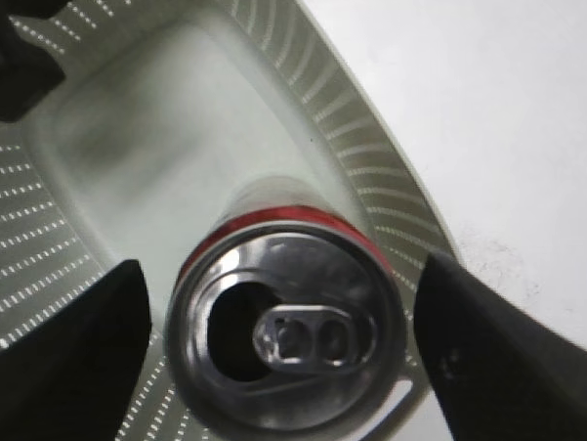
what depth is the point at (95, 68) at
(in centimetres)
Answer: 27.2
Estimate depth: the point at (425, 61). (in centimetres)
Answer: 28.7
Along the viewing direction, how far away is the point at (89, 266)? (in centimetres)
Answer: 28.8
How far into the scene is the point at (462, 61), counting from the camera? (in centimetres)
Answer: 28.7
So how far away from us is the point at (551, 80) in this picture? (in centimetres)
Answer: 28.9
